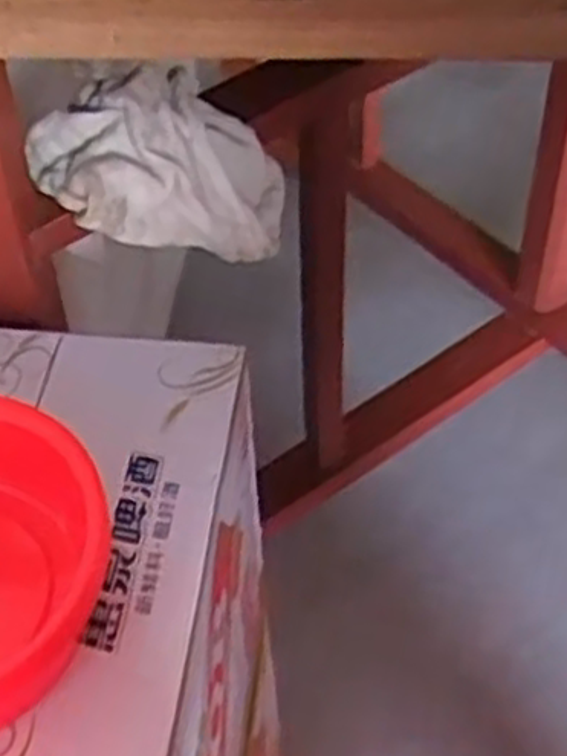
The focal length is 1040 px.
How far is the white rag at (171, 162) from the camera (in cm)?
66.1
